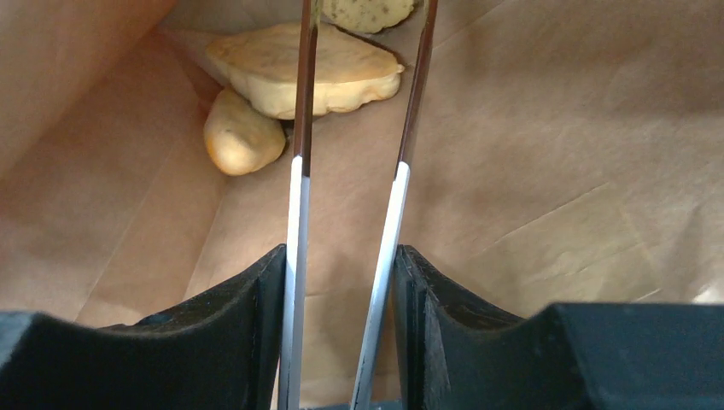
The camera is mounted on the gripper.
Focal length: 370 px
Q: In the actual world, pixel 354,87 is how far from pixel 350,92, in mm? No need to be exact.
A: approx 4 millimetres
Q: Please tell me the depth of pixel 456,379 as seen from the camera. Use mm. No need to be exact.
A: Approximately 63 millimetres.
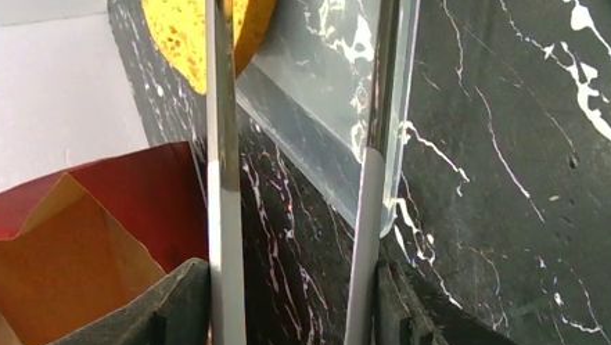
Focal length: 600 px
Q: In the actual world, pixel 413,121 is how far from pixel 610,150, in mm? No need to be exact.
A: approx 98 millimetres
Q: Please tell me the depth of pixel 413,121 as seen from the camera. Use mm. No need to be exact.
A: Approximately 257 millimetres.
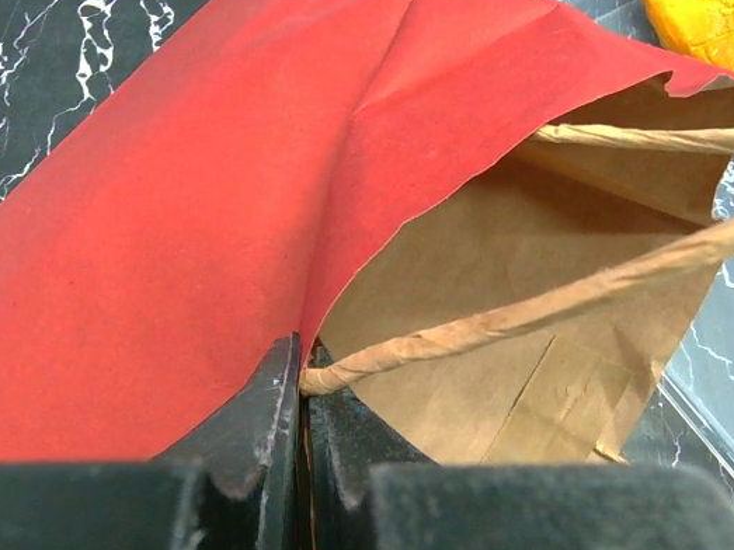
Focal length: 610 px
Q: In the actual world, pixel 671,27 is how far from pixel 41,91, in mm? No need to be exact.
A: approx 447 millimetres
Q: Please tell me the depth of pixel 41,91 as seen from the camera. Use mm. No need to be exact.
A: Approximately 415 millimetres.
